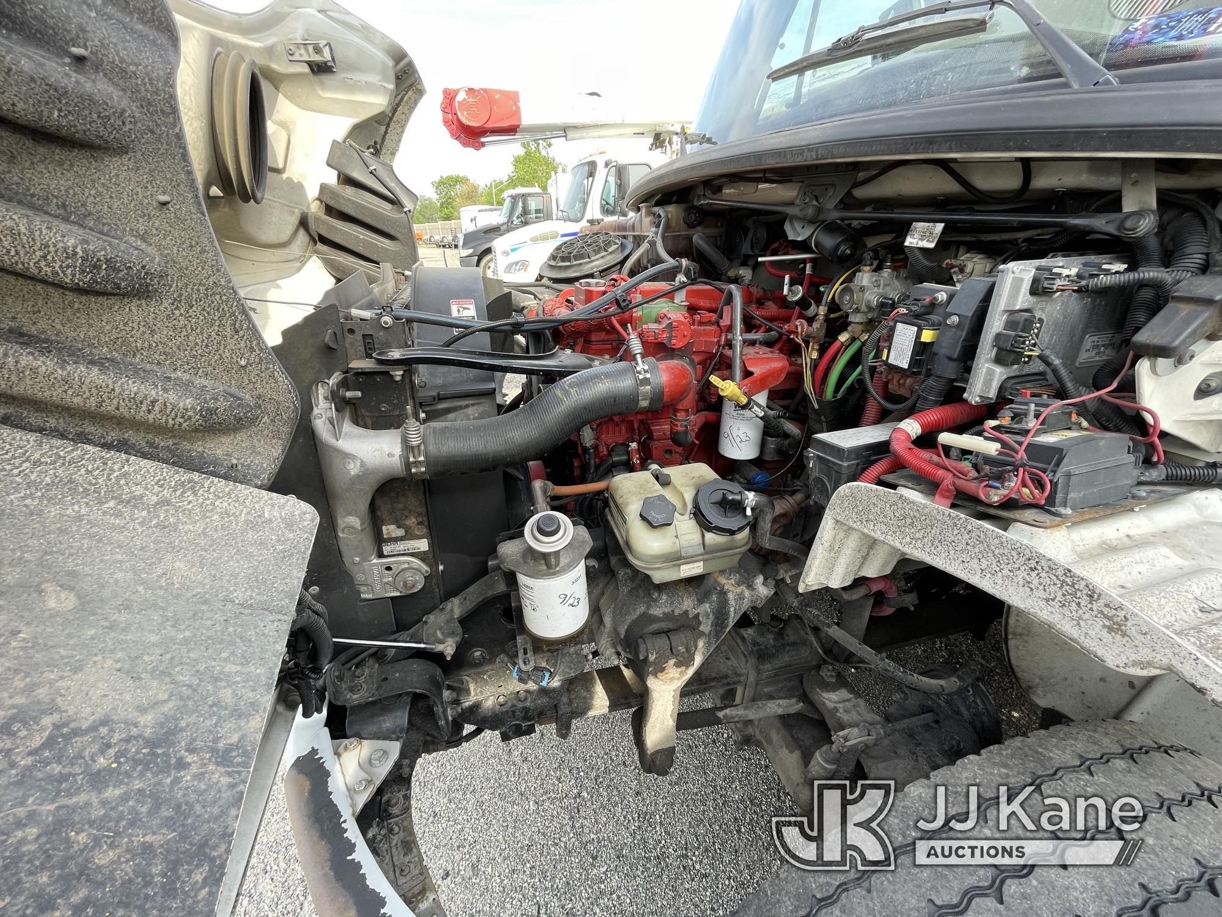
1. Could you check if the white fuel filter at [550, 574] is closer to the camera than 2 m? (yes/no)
Yes
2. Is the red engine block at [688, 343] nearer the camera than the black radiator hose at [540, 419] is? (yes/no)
No
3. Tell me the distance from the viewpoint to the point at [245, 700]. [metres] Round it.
0.74
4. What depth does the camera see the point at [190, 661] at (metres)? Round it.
0.75
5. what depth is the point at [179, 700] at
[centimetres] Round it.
72
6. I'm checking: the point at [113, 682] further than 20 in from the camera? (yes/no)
Yes
